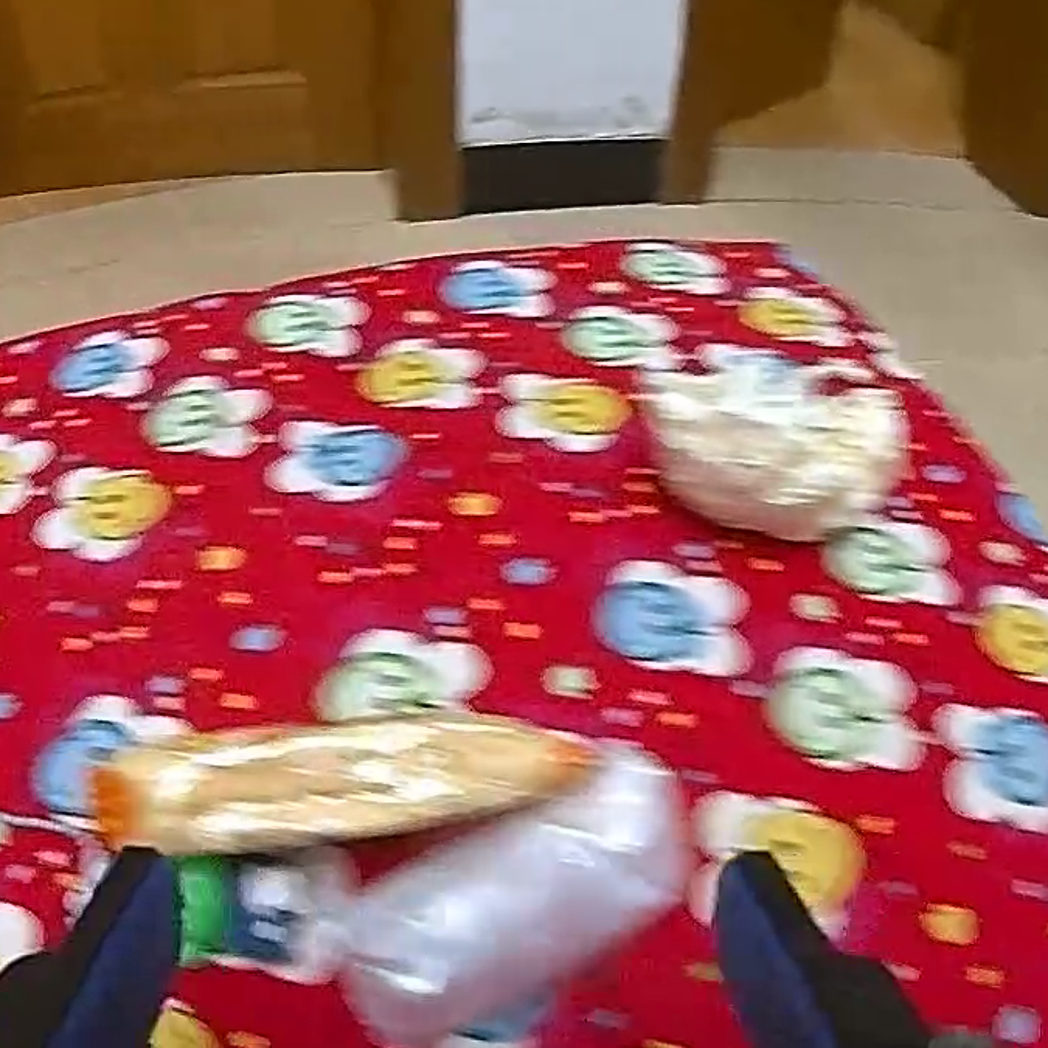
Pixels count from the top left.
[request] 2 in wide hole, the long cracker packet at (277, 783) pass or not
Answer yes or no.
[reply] yes
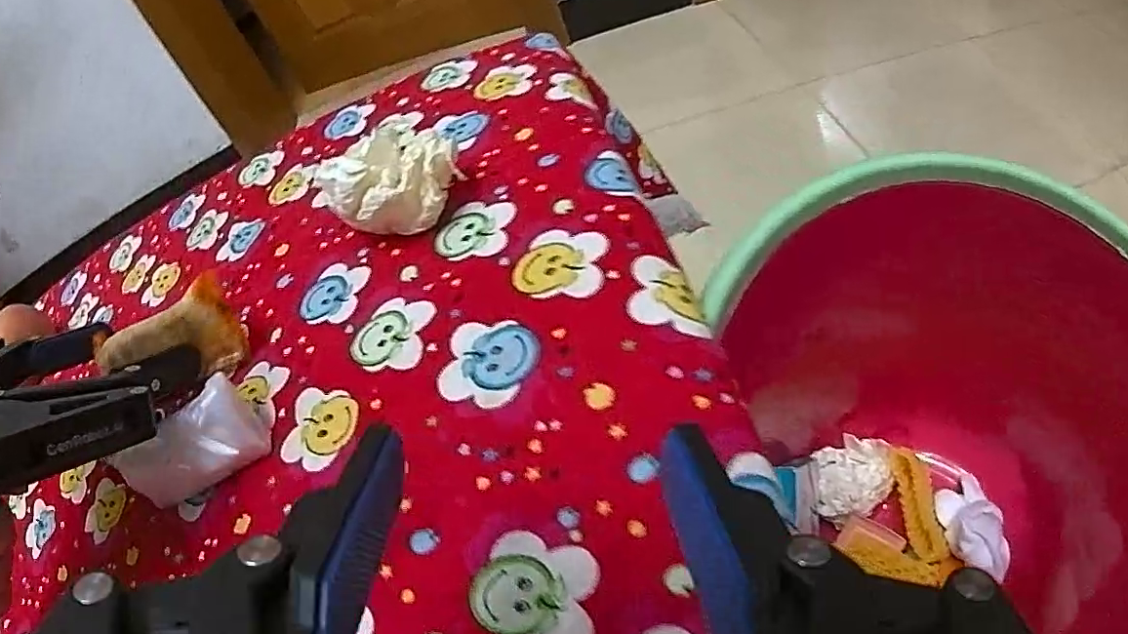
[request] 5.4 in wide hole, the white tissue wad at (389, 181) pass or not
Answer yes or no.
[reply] yes
